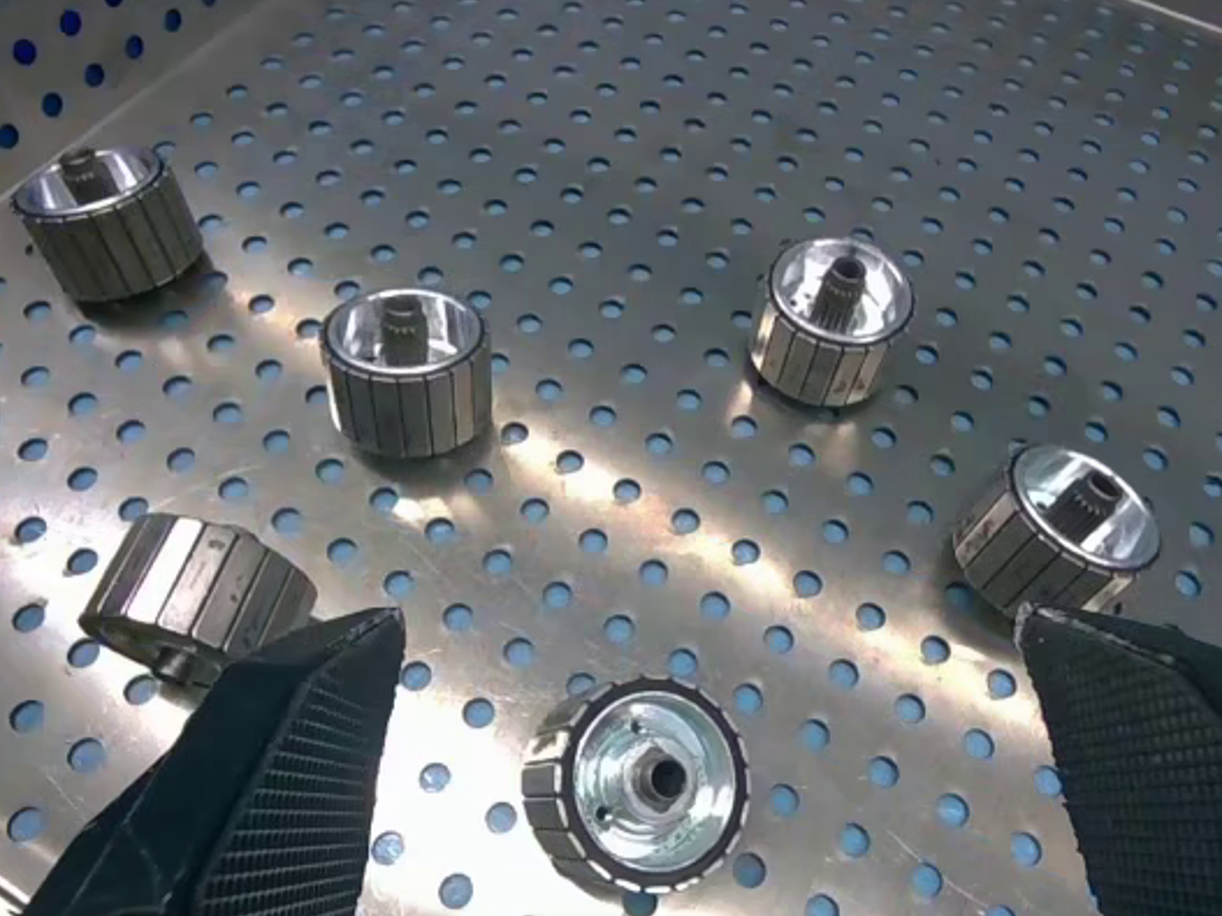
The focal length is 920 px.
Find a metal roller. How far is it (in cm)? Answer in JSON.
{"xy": [107, 219], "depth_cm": 21.7}
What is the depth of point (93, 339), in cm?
23.3
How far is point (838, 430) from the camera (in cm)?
24.0
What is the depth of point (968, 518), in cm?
21.3
